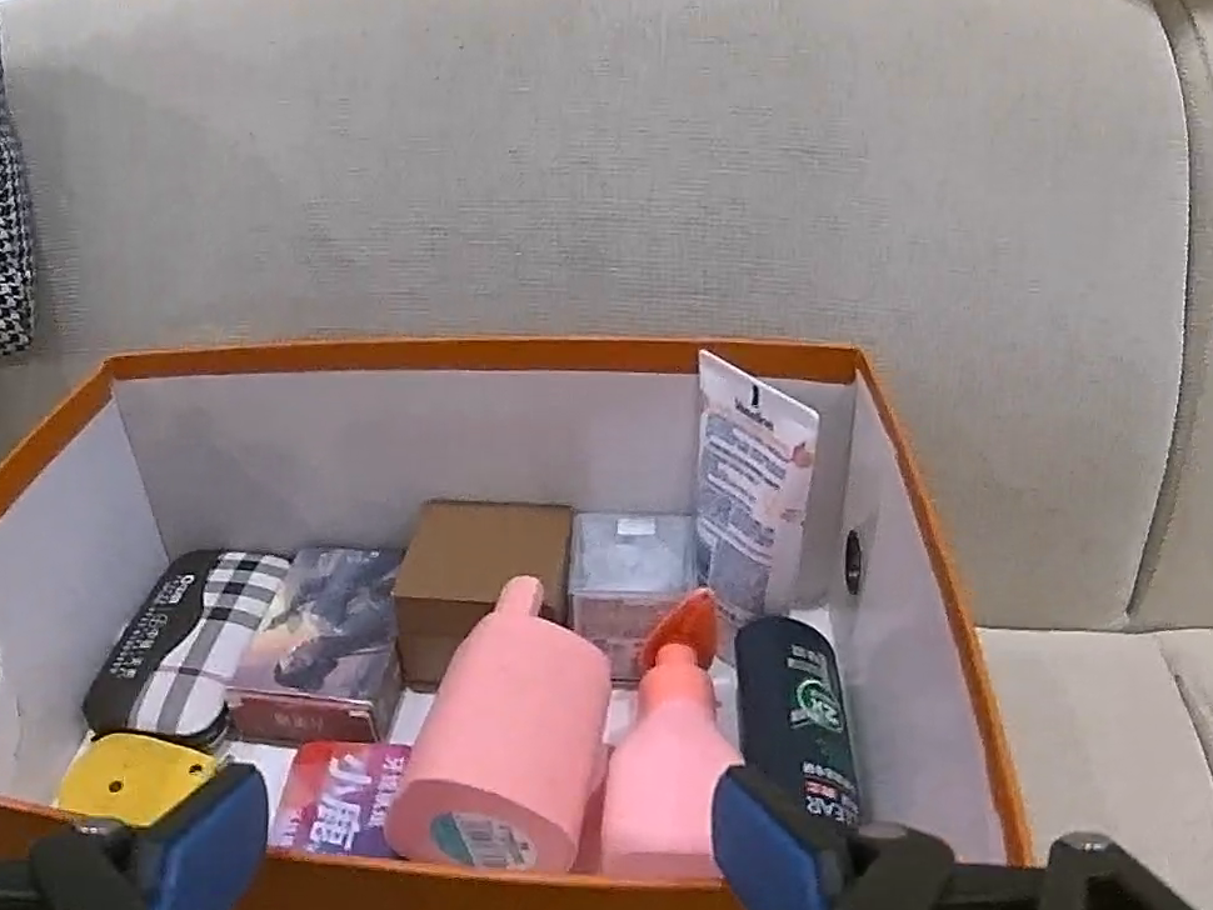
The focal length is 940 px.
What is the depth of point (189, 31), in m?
0.375
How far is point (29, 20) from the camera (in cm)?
38.9
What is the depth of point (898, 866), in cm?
8.5
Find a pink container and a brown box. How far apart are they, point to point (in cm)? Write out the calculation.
Pink container: pixel (505, 763), depth: about 26.1 cm
Brown box: pixel (470, 548), depth: about 35.3 cm
Gap across the image: about 6.3 cm
Depth gap = 35.3 - 26.1 = 9.2 cm
Total distance = sqrt(gap across the image^2 + depth gap^2) = sqrt(6.3^2 + 9.2^2) = 11.2 cm
